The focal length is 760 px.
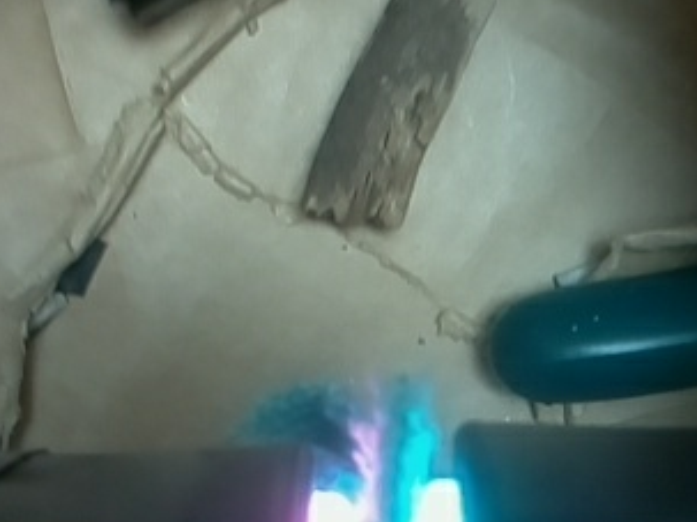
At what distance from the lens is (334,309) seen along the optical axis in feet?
0.577

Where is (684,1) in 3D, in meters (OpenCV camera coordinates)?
(0.076, -0.059, 0.166)

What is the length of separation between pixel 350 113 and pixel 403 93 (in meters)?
0.012

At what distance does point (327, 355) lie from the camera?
0.176 m

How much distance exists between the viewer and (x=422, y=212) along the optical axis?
0.176 meters

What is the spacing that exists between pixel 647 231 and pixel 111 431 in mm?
127

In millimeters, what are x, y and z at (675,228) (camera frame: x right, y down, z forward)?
(71, -7, 163)

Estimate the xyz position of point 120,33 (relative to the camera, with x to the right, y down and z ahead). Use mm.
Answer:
(-51, -50, 165)

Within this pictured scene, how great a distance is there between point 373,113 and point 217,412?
0.249 ft

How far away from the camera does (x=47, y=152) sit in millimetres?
165

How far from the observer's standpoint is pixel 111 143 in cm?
16.7

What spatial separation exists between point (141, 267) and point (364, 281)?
0.166 feet

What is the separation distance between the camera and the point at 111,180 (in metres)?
0.167

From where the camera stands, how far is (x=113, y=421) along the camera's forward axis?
172 millimetres

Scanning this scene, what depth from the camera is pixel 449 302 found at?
17.8cm

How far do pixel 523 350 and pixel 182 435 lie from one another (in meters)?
0.079

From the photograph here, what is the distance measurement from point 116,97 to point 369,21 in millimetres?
59

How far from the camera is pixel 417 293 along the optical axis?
0.583 ft
